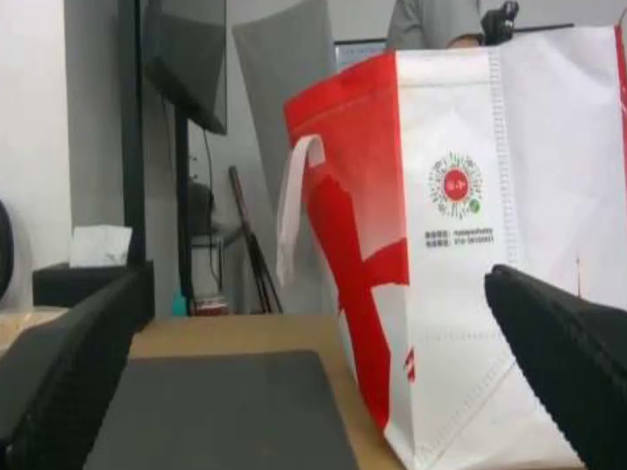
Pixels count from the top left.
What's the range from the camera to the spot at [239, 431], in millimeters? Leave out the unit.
461
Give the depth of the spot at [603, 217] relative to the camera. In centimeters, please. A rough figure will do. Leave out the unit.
39
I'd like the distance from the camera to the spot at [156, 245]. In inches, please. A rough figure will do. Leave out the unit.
51
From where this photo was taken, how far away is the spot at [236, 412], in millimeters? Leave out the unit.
505
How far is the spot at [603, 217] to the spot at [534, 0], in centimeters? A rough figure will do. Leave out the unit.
294
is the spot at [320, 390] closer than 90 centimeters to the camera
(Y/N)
Y
